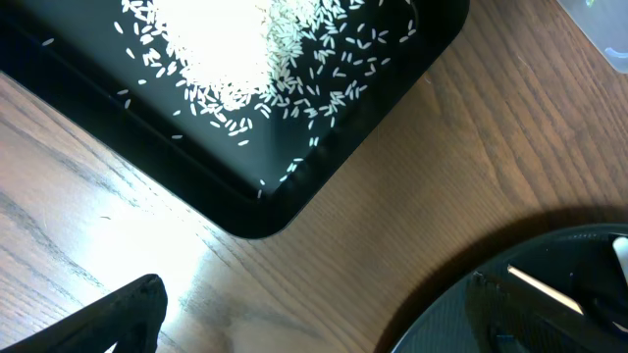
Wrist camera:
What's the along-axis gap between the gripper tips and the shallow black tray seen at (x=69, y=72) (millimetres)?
Something like 113 mm.

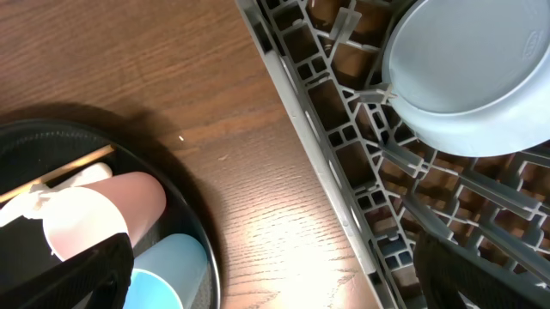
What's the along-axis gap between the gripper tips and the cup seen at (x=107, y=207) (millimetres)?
Something like 108 mm.

